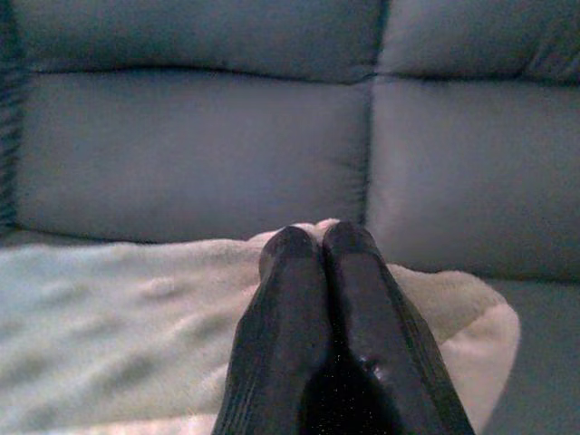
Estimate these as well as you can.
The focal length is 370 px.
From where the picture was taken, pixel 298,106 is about 50.1 cm away.
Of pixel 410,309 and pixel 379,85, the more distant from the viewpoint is pixel 379,85.
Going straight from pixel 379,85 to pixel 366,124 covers 5.6 cm.
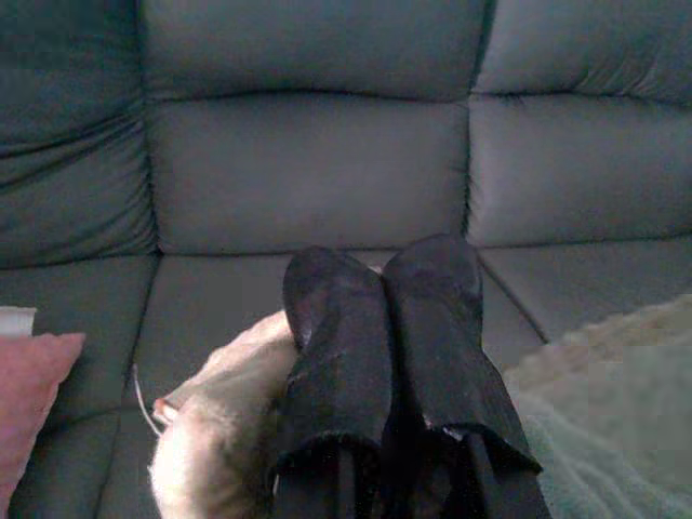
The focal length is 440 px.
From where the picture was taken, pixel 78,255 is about 64.3 cm away.
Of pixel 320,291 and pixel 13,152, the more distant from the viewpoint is pixel 13,152.
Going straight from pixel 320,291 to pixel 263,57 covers 64.1 cm.
